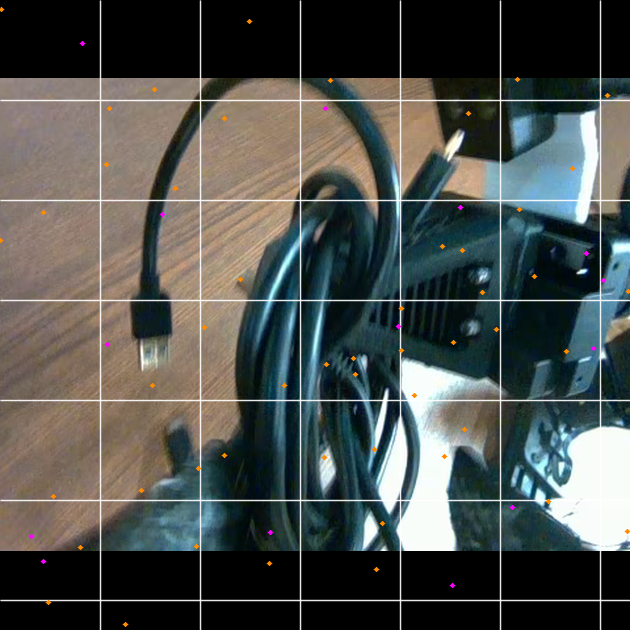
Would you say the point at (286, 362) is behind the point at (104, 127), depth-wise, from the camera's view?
no
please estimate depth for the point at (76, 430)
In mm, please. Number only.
248
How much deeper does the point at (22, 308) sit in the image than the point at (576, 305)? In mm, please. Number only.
115
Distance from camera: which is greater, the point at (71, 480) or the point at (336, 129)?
point at (336, 129)
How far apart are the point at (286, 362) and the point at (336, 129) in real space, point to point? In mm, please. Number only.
425
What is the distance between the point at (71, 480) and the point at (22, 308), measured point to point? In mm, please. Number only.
102
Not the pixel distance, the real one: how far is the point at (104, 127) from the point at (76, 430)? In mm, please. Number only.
219
